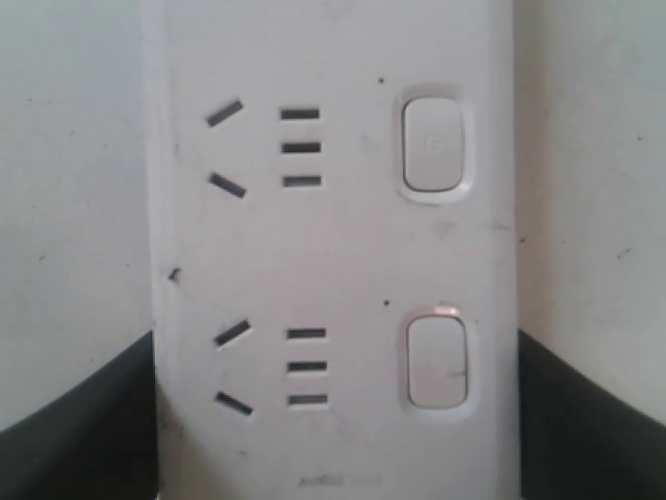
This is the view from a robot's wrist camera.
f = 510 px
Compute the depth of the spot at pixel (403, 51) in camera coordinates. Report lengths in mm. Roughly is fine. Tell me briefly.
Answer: Roughly 90 mm from the viewpoint.
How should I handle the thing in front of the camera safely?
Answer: Hold it by its outer casing and keep fingers and metal objects out of the slots.
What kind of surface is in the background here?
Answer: It is a plain, pale surface with a few small dark specks and marks.
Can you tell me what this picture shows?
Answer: It shows a close-up of a white power strip with two sets of socket slots, each beside a rocker switch, and dark gripper fingers on either side.
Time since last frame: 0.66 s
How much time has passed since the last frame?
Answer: 0.66 s
